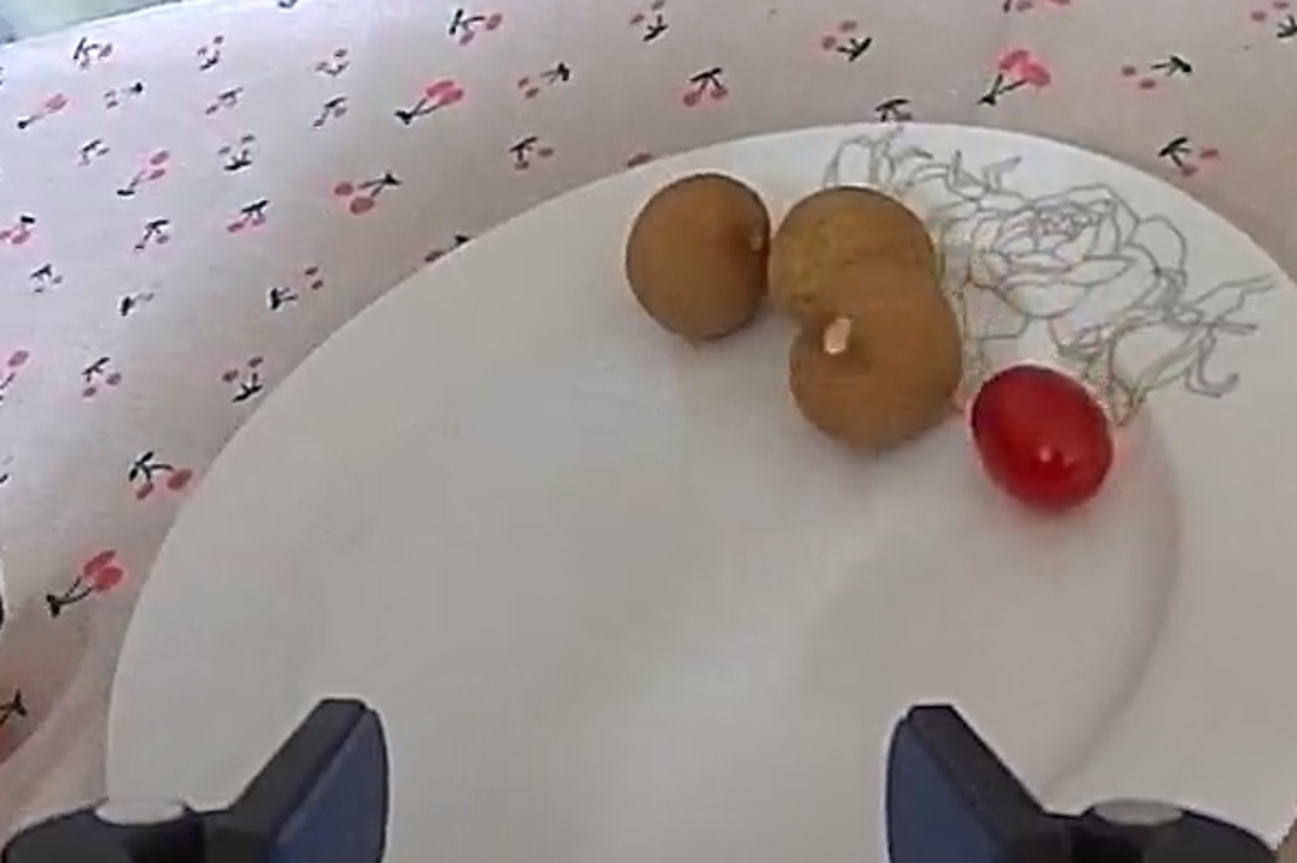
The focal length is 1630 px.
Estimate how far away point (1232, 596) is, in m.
0.21
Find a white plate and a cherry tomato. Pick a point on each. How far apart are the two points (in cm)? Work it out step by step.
White plate: pixel (631, 620), depth: about 25.4 cm
Cherry tomato: pixel (1043, 441), depth: about 23.5 cm
Offset in the image plane: about 6.7 cm
Depth offset = 25.4 - 23.5 = 1.9 cm
Distance = sqrt(offset in the image plane^2 + depth offset^2) = sqrt(6.7^2 + 1.9^2) = 7.0 cm
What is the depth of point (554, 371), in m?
0.30
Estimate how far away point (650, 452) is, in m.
0.28
